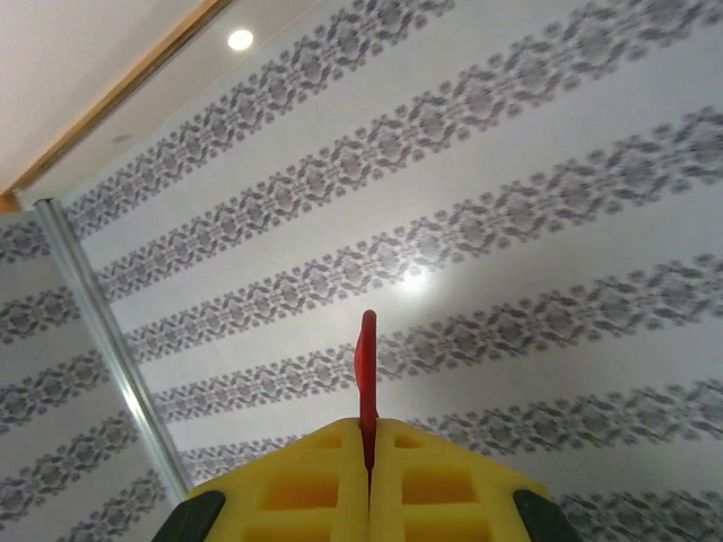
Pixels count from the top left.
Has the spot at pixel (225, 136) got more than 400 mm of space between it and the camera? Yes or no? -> yes
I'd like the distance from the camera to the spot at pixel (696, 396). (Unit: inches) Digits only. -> 18.6
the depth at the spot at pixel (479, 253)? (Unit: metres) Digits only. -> 0.539
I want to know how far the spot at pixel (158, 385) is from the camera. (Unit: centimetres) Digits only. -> 88.5
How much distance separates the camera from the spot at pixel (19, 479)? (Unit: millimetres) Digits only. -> 715
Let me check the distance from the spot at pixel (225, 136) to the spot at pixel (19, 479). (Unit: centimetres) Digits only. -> 64.6
